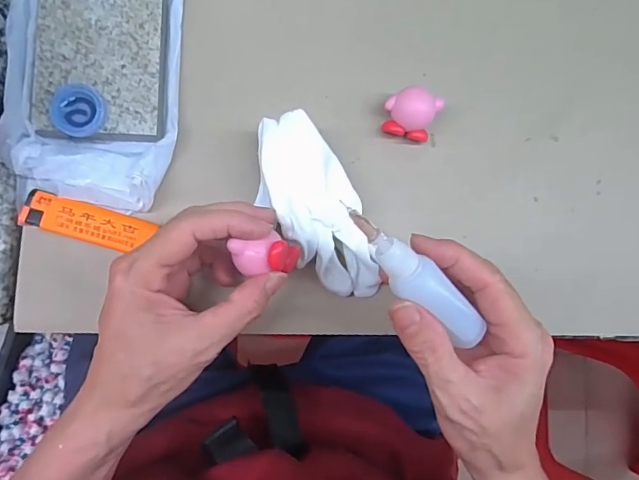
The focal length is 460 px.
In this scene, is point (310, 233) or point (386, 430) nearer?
point (310, 233)

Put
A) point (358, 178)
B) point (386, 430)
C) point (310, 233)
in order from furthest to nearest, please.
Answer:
point (386, 430) → point (358, 178) → point (310, 233)

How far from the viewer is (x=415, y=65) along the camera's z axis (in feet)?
1.080

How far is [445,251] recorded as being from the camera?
0.221 meters

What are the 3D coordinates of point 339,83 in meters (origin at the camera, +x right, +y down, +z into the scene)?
(0.014, -0.110, 0.324)

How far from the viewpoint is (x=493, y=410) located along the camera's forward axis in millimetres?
217

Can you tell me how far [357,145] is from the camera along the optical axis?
1.051ft

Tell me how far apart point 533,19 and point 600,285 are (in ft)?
0.666

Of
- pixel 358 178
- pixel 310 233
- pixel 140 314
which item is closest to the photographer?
pixel 140 314

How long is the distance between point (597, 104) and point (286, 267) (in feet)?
0.883

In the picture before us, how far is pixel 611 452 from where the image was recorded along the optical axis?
104.4 centimetres

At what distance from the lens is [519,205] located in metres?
0.329

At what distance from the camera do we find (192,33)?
31.1 cm

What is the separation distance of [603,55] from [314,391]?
0.357 m

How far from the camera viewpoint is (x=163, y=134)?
0.963 feet

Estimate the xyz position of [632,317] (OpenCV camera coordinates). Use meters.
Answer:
(0.227, 0.056, 0.334)

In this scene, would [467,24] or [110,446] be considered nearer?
[110,446]

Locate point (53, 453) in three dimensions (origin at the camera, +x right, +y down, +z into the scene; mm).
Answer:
(-136, 109, 236)

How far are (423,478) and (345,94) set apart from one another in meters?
0.311

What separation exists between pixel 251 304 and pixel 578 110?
281 millimetres

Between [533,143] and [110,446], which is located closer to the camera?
[110,446]

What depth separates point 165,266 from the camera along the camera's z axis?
228 mm

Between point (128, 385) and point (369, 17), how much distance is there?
0.937 feet
